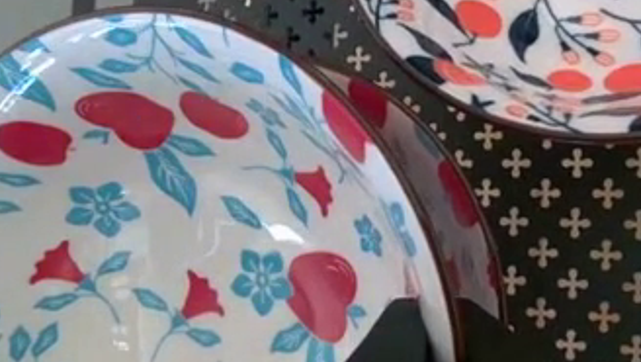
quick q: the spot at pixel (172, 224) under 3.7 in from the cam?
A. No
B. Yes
A
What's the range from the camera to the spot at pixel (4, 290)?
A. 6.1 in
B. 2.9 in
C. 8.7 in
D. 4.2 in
A
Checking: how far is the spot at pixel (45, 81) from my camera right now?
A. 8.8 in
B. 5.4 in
B
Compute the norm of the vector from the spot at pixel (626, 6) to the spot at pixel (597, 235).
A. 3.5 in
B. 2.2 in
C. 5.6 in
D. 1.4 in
B
